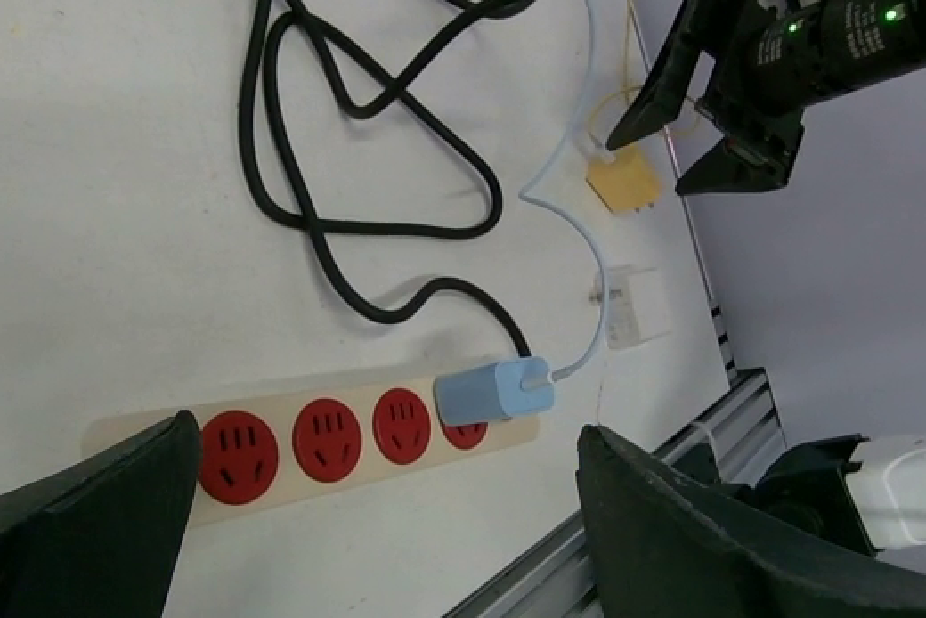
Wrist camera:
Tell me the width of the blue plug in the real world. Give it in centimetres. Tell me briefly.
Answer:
Close to 2.6cm.
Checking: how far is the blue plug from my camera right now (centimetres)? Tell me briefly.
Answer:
Roughly 33.3cm from the viewpoint.
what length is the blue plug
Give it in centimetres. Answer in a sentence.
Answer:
That's around 5.8cm.
